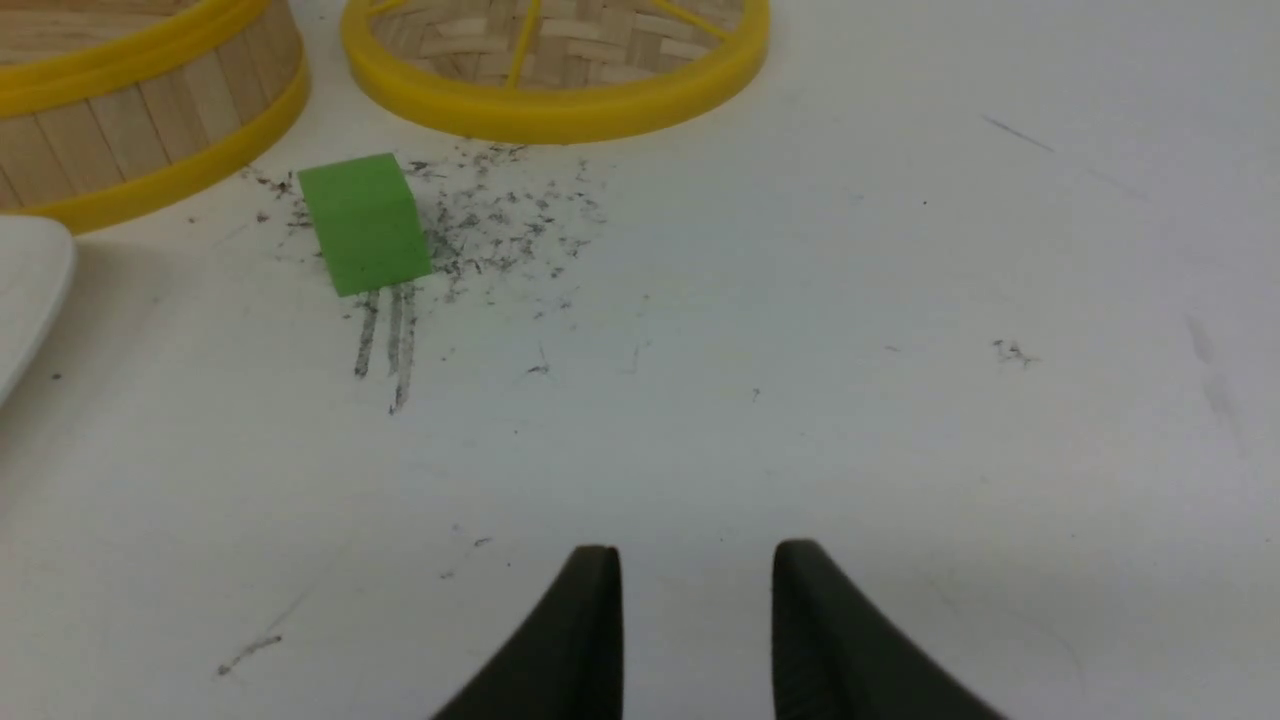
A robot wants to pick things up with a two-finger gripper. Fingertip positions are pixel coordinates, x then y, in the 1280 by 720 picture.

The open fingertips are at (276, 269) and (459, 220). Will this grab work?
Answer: Yes

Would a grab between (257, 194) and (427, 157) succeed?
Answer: No

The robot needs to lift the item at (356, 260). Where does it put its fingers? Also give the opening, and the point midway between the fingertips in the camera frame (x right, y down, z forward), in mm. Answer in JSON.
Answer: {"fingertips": [[292, 263], [446, 225]], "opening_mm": 57, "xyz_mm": [-108, -50, 342]}

